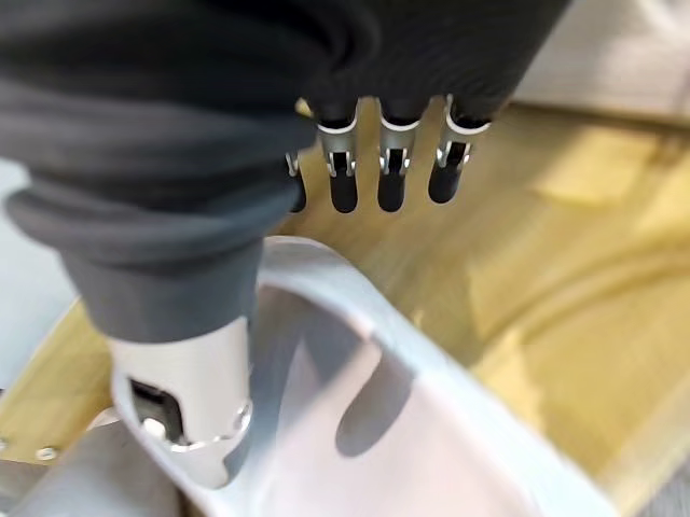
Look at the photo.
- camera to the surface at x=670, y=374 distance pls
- 9.8cm
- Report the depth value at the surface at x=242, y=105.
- 5.0cm
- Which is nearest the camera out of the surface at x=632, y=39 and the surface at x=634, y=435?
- the surface at x=634, y=435
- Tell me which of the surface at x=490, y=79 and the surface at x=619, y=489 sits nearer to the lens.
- the surface at x=490, y=79
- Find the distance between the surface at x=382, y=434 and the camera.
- 12.1cm
